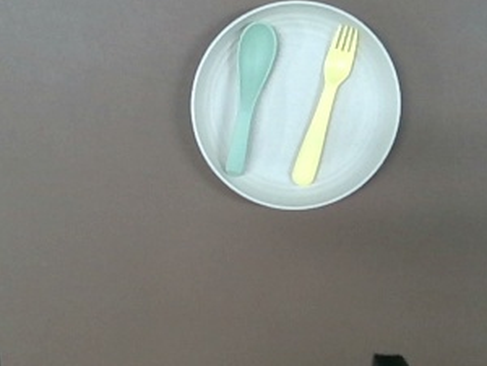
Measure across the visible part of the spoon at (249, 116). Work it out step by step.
Actual size ≈ 14.3 cm
Edge pixels: (244, 169), (259, 24)
Size in pixels = sqrt((259 - 244)^2 + (169 - 24)^2) = 146 px
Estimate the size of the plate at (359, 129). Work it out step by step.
Actual size ≈ 20.5 cm
Edge pixels: (220, 180), (369, 31)
Size in pixels = sqrt((369 - 220)^2 + (180 - 31)^2) = 211 px
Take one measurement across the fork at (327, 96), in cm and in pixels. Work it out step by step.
Actual size ≈ 16.3 cm
Edge pixels: (298, 185), (351, 26)
Size in pixels = sqrt((351 - 298)^2 + (185 - 26)^2) = 168 px
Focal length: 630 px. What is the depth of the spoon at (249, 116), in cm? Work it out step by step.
Depth = focal length * actual size / size in pixels = 630 * 14.3 / 146 = 61.7 cm
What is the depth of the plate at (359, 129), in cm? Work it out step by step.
Depth = focal length * actual size / size in pixels = 630 * 20.5 / 211 = 61.2 cm
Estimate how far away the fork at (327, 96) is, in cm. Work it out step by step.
Depth = focal length * actual size / size in pixels = 630 * 16.3 / 168 = 61.1 cm
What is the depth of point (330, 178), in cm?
62.6
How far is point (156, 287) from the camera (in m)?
0.650
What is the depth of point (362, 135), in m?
0.622
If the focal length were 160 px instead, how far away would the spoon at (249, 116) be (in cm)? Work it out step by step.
Depth = focal length * actual size / size in pixels = 160 * 14.3 / 146 = 15.7 cm
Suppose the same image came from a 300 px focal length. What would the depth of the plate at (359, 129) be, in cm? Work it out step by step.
Depth = focal length * actual size / size in pixels = 300 * 20.5 / 211 = 29.1 cm
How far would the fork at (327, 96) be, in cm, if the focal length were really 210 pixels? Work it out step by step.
Depth = focal length * actual size / size in pixels = 210 * 16.3 / 168 = 20.4 cm
